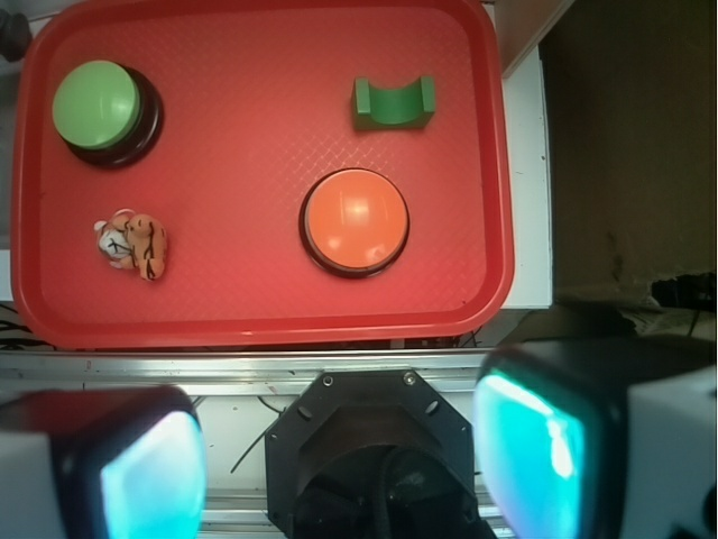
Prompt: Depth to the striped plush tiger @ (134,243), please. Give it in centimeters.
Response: roughly 29.8 cm

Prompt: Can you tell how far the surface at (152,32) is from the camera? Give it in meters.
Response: roughly 0.322 m

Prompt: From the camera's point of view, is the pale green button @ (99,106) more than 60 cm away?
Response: no

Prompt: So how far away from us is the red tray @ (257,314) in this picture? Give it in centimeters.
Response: roughly 31.7 cm

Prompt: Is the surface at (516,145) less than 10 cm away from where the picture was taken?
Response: no

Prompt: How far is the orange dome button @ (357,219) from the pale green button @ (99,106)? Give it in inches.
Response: roughly 8.8 in

